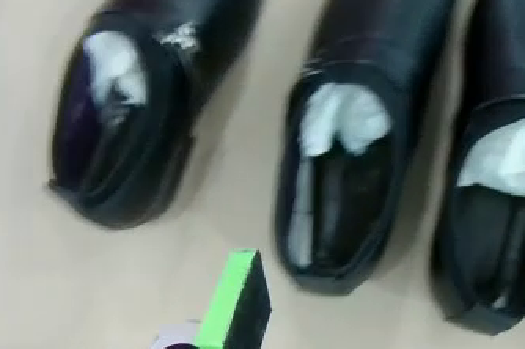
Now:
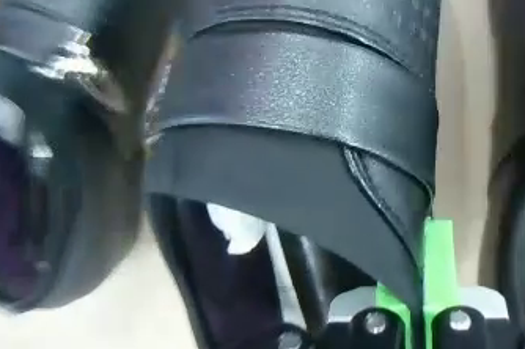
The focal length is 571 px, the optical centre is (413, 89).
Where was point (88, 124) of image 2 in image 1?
[179, 85]
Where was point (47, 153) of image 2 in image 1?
[145, 94]
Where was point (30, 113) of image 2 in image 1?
[143, 62]
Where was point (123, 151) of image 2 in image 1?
[191, 121]
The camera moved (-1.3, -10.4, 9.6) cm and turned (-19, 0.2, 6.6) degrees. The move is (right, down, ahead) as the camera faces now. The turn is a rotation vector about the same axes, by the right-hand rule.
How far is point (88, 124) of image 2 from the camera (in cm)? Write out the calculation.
Match in image 1: (179, 85)
Lens distortion: too large to triangulate
Estimated depth ≈ 20.7 cm
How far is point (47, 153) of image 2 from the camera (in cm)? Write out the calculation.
Match in image 1: (145, 94)
Lens distortion: too large to triangulate
Estimated depth ≈ 19.7 cm
